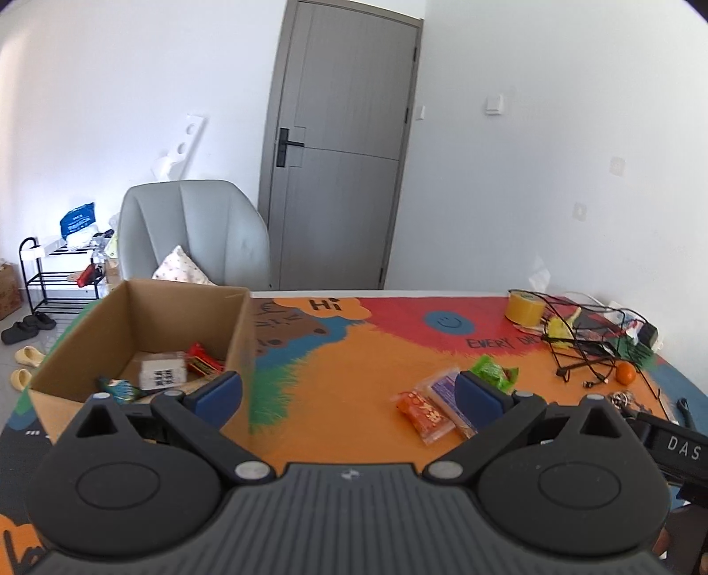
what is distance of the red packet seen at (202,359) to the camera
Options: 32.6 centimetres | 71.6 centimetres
32.6 centimetres
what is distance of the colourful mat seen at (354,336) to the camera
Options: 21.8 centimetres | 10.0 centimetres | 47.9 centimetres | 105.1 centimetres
47.9 centimetres
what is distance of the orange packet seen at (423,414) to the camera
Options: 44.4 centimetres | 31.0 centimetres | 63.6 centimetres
31.0 centimetres
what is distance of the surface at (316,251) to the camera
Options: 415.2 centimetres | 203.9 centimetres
203.9 centimetres
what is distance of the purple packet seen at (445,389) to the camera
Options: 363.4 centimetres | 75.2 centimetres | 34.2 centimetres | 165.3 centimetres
34.2 centimetres
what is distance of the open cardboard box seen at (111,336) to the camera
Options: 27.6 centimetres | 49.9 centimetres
27.6 centimetres
